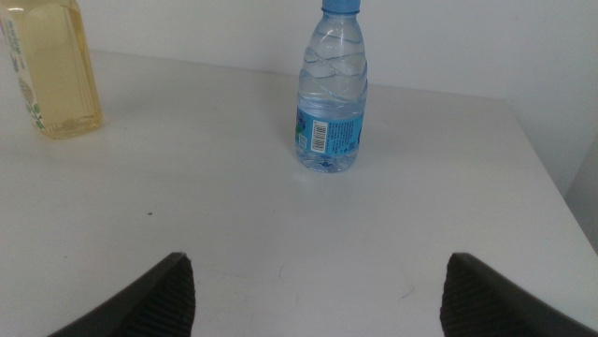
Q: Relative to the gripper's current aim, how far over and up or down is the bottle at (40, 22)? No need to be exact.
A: left by 24 centimeters / up by 6 centimeters
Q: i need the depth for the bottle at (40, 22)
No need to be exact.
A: 37 centimeters
